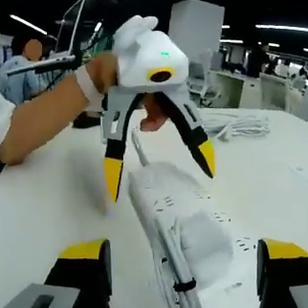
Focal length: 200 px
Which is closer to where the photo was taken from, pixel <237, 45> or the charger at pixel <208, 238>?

The charger at pixel <208, 238>

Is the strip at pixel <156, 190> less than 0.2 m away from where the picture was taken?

No

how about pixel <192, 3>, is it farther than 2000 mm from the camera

Yes

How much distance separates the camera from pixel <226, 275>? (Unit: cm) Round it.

About 15 cm

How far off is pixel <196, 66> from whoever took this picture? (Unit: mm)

About 2939 mm

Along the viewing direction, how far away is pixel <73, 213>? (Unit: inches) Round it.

About 10 in

